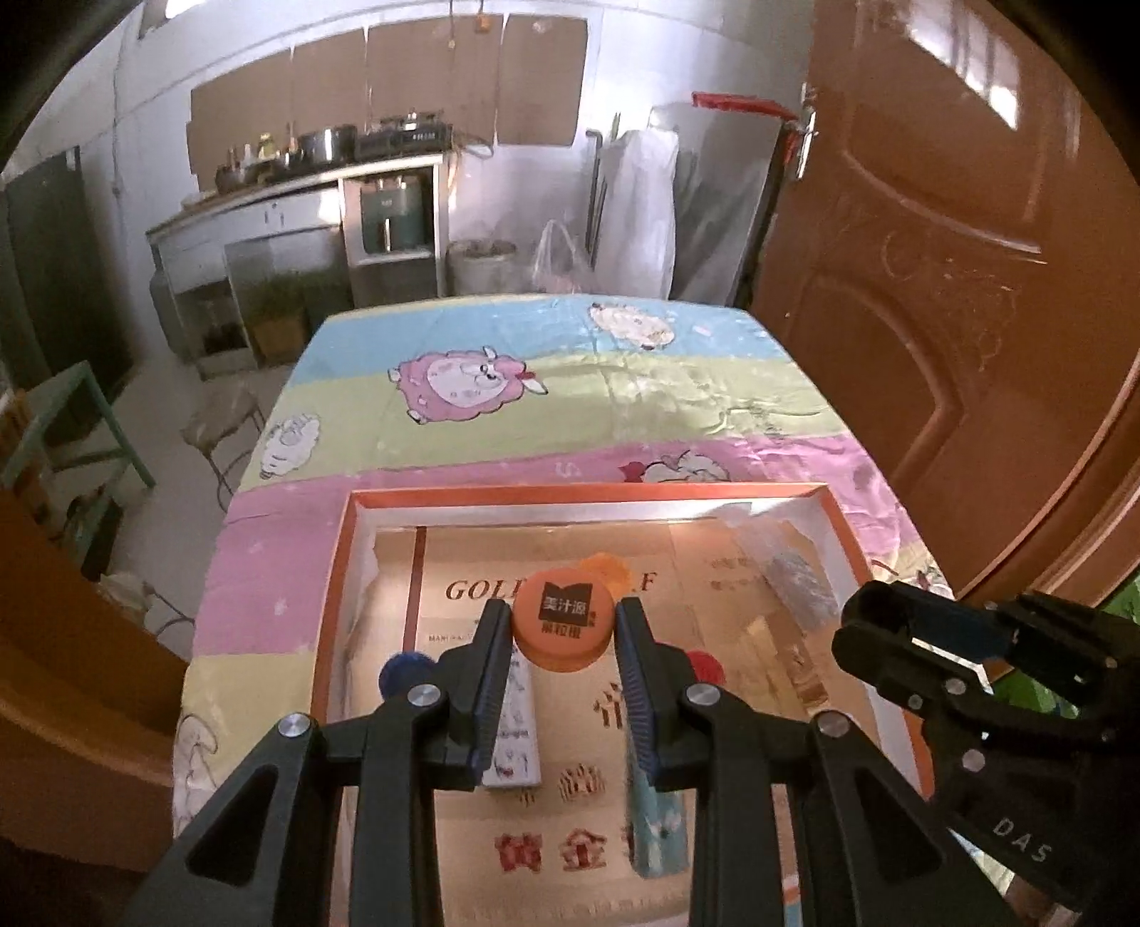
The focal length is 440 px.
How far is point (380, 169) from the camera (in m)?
0.99
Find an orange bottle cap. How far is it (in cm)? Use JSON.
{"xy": [563, 610], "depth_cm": 11.8}
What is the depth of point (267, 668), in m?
0.18
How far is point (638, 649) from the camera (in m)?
0.10
